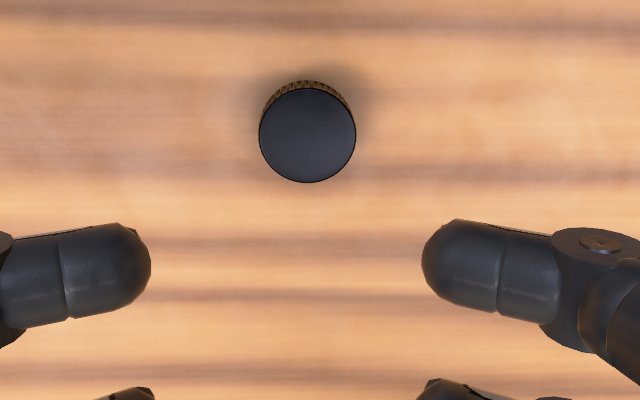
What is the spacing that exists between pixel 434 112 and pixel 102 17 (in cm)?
14.9

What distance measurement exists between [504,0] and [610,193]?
0.353 ft

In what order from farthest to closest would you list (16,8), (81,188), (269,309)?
(269,309), (81,188), (16,8)

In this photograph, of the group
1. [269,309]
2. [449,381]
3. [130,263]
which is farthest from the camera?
[269,309]

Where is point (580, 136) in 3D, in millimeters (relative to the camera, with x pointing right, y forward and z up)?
(121, 280, 30)

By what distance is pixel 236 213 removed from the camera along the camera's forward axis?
11.28 inches

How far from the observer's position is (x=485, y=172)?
28.4cm

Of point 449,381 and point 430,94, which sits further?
point 430,94

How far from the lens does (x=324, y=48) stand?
26.2cm

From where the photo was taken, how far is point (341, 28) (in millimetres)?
259

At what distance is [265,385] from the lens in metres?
0.32

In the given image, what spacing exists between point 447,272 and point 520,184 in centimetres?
19.6

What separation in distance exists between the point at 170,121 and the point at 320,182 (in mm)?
74

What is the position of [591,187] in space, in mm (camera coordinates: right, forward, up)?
(130, 289, 6)

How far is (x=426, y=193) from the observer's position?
0.29 m

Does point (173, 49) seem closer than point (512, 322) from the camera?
Yes

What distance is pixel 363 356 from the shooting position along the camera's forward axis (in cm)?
31.7

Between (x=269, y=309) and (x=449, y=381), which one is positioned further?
(x=269, y=309)

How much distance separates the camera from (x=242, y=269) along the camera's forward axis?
29.7cm

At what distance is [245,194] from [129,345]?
103mm

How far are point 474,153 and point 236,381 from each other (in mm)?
170

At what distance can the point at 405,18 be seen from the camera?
25.8 cm

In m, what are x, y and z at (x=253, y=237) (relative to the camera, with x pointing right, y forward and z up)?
(-0.032, 0.291, -0.018)
